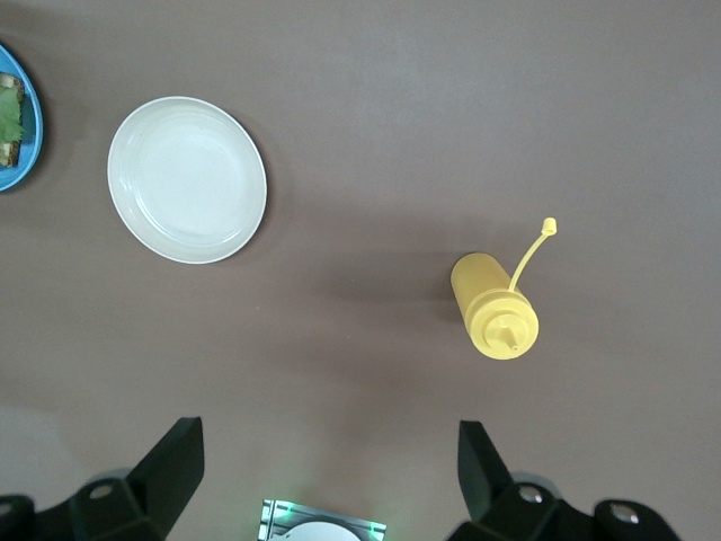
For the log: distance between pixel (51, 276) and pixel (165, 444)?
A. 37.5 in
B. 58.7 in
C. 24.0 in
C.
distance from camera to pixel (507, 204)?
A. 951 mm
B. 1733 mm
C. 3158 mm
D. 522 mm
D.
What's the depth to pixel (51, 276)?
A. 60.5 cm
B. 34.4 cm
A.
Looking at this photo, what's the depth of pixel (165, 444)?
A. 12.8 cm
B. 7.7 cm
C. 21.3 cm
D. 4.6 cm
A.
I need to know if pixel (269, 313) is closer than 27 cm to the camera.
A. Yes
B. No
B.
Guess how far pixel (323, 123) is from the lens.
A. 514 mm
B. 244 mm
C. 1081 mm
A.
